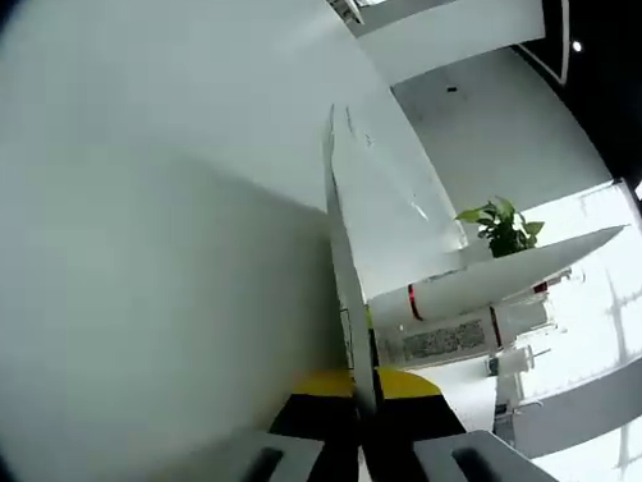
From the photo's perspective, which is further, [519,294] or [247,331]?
[519,294]

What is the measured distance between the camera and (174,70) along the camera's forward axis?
0.309 ft

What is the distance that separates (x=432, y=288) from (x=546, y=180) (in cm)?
266.1

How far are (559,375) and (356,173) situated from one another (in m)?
2.56

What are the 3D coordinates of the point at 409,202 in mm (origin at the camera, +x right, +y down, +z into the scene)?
(140, -61, 410)

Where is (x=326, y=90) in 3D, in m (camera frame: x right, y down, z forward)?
(0.001, -0.160, 0.256)

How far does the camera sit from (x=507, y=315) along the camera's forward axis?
127mm

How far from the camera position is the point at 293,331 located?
113mm

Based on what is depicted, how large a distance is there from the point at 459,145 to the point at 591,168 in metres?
1.45

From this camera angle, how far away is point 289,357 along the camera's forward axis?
10.5 cm

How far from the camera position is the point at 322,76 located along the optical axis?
0.26 meters

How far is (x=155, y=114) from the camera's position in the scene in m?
0.08

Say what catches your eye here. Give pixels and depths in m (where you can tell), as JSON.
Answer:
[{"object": "white tube", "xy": [481, 290], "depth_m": 0.133}, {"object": "flat packet", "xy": [343, 265]}, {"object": "white table", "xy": [136, 239], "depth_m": 0.069}]

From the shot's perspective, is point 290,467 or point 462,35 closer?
point 290,467

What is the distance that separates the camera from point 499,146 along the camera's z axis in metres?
2.14

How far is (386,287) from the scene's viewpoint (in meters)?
0.22

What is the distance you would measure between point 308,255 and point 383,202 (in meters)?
0.17

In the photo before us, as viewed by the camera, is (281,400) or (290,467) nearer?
(290,467)
